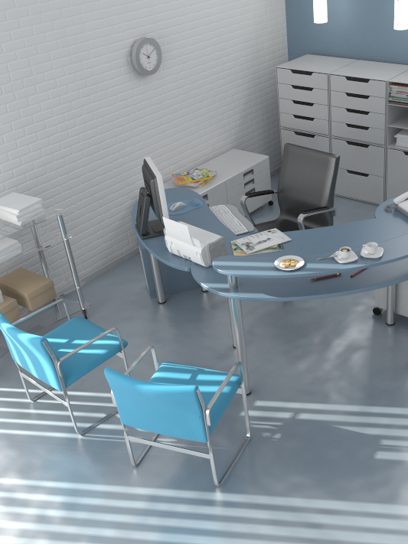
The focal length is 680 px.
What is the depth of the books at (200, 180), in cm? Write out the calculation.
Edges: (176, 180), (216, 174)
Actual size ≈ 34.4 cm
Apparent size = √((216 - 176)² + (180 - 174)²) = 40 px
Distance from the camera = focal length × actual size / apparent size = 680 × 34.4 / 40 = 584.8 cm
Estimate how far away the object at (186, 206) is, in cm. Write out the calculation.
Edges: (169, 214), (204, 201)
Actual size ≈ 25.1 cm
Apparent size = √((204 - 169)² + (214 - 201)²) = 37 px
Distance from the camera = focal length × actual size / apparent size = 680 × 25.1 / 37 = 461.3 cm
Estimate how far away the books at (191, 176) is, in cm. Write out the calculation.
Edges: (175, 182), (216, 172)
Actual size ≈ 35.1 cm
Apparent size = √((216 - 175)² + (182 - 172)²) = 42 px
Distance from the camera = focal length × actual size / apparent size = 680 × 35.1 / 42 = 568.3 cm
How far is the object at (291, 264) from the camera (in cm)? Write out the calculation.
Edges: (274, 264), (305, 262)
Actual size ≈ 16.5 cm
Apparent size = √((305 - 274)² + (264 - 262)²) = 31 px
Distance from the camera = focal length × actual size / apparent size = 680 × 16.5 / 31 = 361.9 cm
